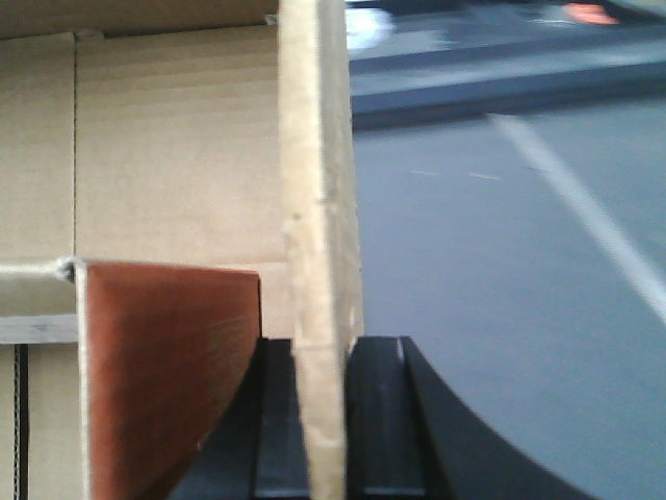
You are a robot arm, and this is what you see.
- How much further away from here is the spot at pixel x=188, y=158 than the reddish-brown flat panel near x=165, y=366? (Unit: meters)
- Around 0.165m
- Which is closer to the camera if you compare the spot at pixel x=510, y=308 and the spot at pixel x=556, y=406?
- The spot at pixel x=556, y=406
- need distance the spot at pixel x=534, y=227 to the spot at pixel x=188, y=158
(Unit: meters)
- Around 0.569m
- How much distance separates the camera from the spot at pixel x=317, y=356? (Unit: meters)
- Around 0.075m
